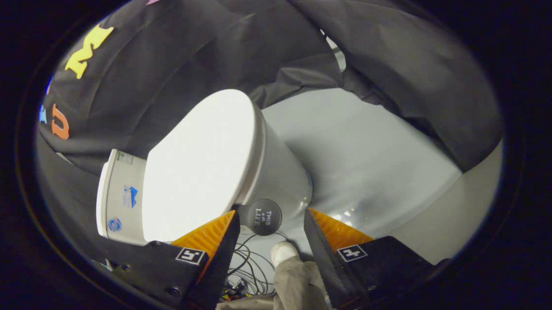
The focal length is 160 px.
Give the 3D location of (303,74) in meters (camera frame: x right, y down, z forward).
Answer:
(0.165, -0.531, 0.792)

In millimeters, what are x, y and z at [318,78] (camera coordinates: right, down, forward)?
(242, -496, 775)

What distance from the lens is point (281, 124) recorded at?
77.5cm

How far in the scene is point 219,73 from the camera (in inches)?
30.08

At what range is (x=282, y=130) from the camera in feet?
2.472

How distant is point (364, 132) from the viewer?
0.544 metres

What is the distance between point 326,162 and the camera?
22.20 inches

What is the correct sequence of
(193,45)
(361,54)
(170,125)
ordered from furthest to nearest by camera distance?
1. (170,125)
2. (193,45)
3. (361,54)

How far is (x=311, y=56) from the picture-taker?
0.691 meters

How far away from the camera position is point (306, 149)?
63.4cm

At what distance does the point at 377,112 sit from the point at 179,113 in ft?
3.691

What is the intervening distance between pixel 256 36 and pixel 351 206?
3.203 feet

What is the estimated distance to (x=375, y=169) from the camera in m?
0.457

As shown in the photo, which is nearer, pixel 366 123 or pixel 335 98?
pixel 366 123

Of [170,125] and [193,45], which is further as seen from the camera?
[170,125]

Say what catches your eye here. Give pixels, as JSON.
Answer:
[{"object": "tank", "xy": [119, 198]}, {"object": "shut toilet lid", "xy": [199, 164]}]

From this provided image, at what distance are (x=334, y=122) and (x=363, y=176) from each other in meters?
0.297

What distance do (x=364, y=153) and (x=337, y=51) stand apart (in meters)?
0.700
